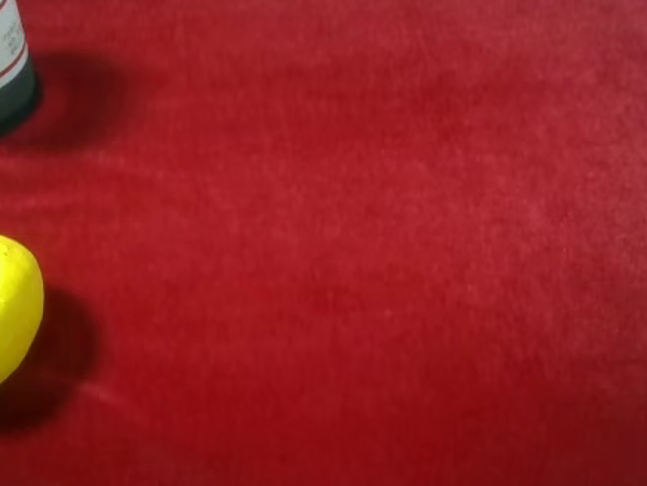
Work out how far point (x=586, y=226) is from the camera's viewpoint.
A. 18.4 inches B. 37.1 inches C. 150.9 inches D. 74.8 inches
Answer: A. 18.4 inches
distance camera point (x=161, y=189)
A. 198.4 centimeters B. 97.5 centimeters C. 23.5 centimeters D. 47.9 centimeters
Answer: D. 47.9 centimeters
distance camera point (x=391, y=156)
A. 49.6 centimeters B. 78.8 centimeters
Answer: A. 49.6 centimeters
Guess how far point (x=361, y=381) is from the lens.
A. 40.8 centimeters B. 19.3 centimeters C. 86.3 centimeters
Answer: A. 40.8 centimeters
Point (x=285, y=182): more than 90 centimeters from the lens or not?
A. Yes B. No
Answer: B. No
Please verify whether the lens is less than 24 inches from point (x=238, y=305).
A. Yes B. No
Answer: A. Yes
